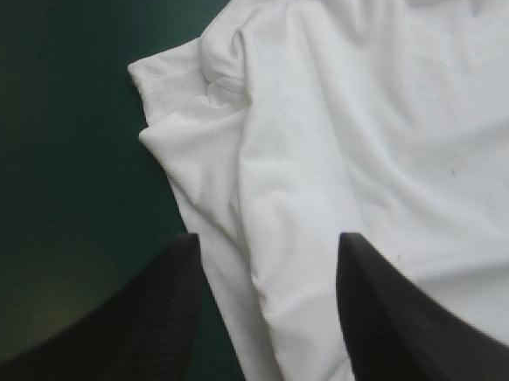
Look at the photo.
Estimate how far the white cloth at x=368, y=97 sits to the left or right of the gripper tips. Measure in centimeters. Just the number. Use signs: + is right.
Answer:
+7.4
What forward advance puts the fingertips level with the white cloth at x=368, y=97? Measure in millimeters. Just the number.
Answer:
212
